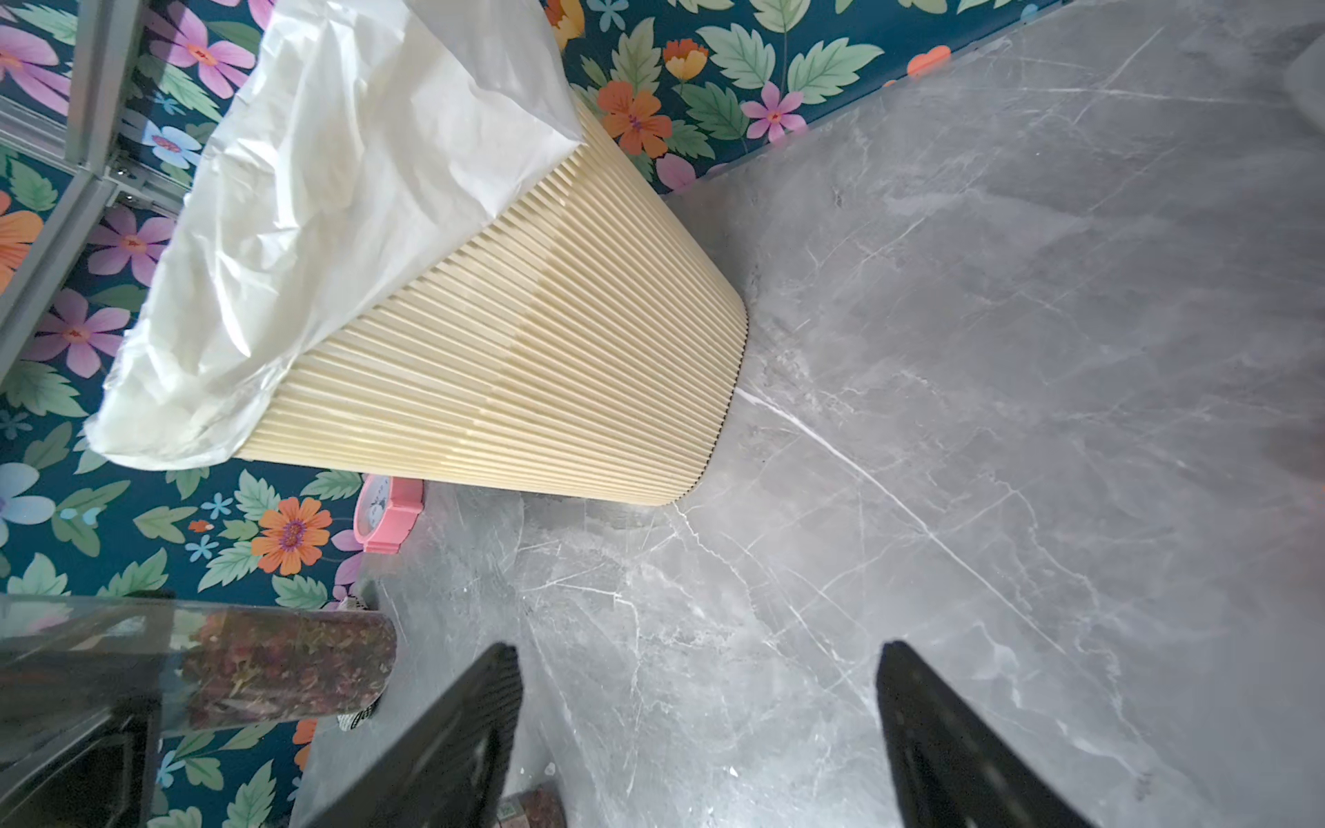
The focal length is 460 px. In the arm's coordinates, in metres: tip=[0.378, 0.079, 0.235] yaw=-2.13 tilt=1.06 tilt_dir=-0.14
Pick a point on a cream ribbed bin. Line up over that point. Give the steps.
Cream ribbed bin: pixel (545, 366)
Going straight down, the gripper lands at: (924, 656)
Error right in the image ≈ -0.117 m
Error up in the image ≈ 0.125 m
Image right, in the arm's axes = (cos(yaw), sin(yaw)) = (cos(-2.13), sin(-2.13)) = (-0.531, -0.848)
Image up, in the arm's axes = (-sin(yaw), cos(yaw)) = (0.848, -0.531)
Move = error right · image right + error up · image up = -0.117 · (-0.531, -0.848) + 0.125 · (0.848, -0.531) = (0.168, 0.033) m
New position = tip + move = (0.378, 0.079) + (0.168, 0.033) = (0.546, 0.112) m
Distance to move = √(0.168² + 0.033²) = 0.171 m
Lined up before moving (within 0.02 m)? 0.171 ≥ 0.02, so no
